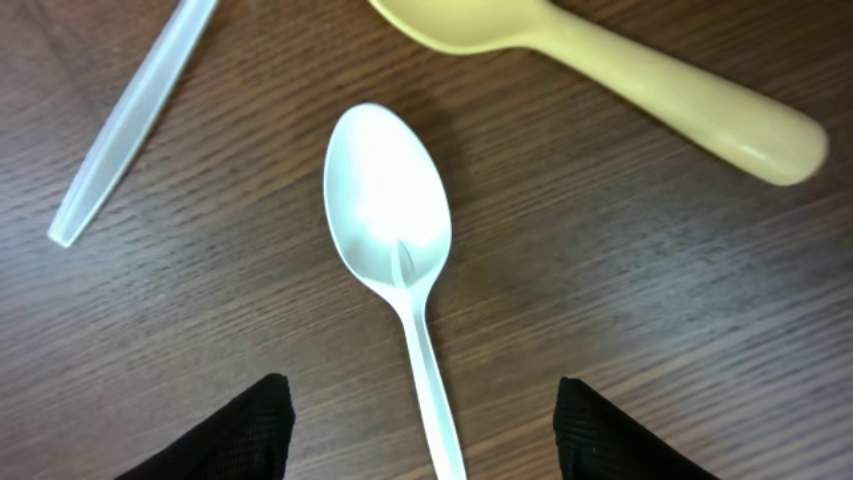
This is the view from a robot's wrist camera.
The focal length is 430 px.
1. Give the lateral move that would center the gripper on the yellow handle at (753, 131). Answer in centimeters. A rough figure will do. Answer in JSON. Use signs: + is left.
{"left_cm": -11}
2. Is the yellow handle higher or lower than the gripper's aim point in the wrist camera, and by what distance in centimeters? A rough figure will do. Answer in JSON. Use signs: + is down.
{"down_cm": -4}
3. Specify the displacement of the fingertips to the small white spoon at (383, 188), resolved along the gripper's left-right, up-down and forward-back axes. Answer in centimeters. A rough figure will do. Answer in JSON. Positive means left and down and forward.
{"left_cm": 1, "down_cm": -3, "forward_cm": 6}
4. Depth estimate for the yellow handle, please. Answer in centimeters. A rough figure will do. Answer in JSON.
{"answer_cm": 14}
